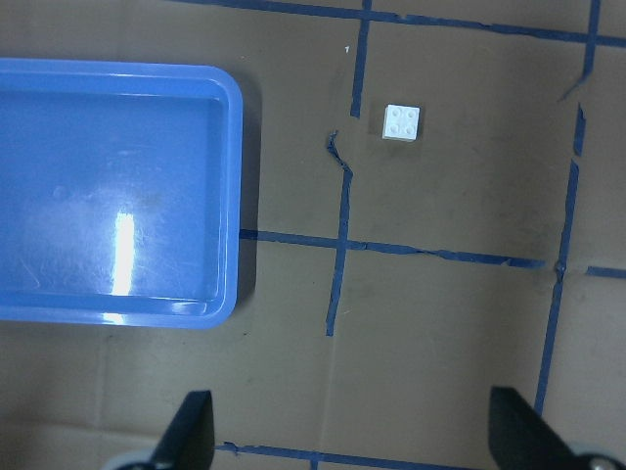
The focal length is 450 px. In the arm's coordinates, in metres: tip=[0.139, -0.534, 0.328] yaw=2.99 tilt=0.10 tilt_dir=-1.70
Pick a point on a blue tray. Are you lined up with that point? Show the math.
Blue tray: at (120, 154)
Going straight down, the gripper lands at: (328, 284)
Offset right in the image ≈ -0.216 m
Offset up in the image ≈ 0.145 m
Image right, in the arm's axes = (cos(yaw), sin(yaw)) = (cos(2.99), sin(2.99)) = (-0.989, 0.151)
Image up, in the arm's axes = (-sin(yaw), cos(yaw)) = (-0.151, -0.989)
Move = offset right · image right + offset up · image up = -0.216 · (-0.989, 0.151) + 0.145 · (-0.151, -0.989) = (0.192, -0.176) m
Goal = tip + move = (0.139, -0.534) + (0.192, -0.176) = (0.331, -0.710) m
Distance to move = √(0.192² + (-0.176)²) = 0.260 m
Lined up (within 0.02 m)? 0.260 ≥ 0.02, so no
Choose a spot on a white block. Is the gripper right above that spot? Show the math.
White block: at (401, 117)
Going straight down, the gripper lands at: (328, 284)
Offset right in the image ≈ 0.077 m
Offset up in the image ≈ 0.171 m
Image right, in the arm's axes = (cos(yaw), sin(yaw)) = (cos(2.99), sin(2.99)) = (-0.989, 0.151)
Image up, in the arm's axes = (-sin(yaw), cos(yaw)) = (-0.151, -0.989)
Move = offset right · image right + offset up · image up = 0.077 · (-0.989, 0.151) + 0.171 · (-0.151, -0.989) = (-0.102, -0.157) m
Goal = tip + move = (0.139, -0.534) + (-0.102, -0.157) = (0.037, -0.691) m
Distance to move = √((-0.102)² + (-0.157)²) = 0.187 m
Lined up (within 0.02 m)? 0.187 ≥ 0.02, so no
